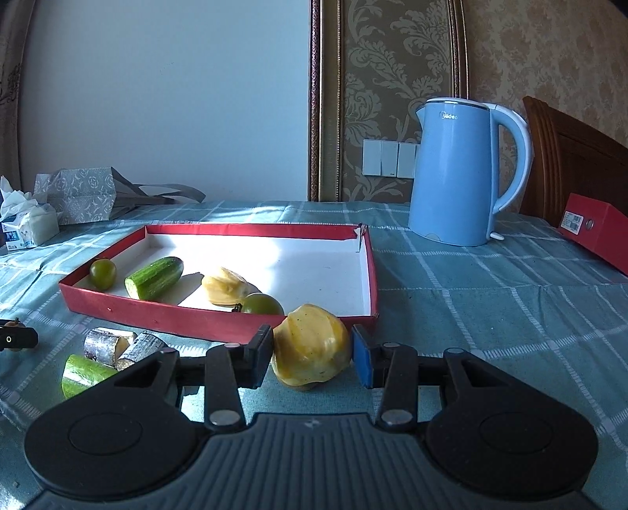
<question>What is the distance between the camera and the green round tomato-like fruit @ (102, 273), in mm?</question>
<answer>Approximately 267 mm.</answer>
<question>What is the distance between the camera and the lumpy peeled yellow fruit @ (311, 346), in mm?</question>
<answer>Approximately 122 mm.</answer>
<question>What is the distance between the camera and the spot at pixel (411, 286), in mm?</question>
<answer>Approximately 302 mm.</answer>
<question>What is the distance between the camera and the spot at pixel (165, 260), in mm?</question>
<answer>Approximately 277 mm.</answer>
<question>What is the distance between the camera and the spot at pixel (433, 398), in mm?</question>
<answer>Approximately 152 mm.</answer>
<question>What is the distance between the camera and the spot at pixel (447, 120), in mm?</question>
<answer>Approximately 379 mm.</answer>
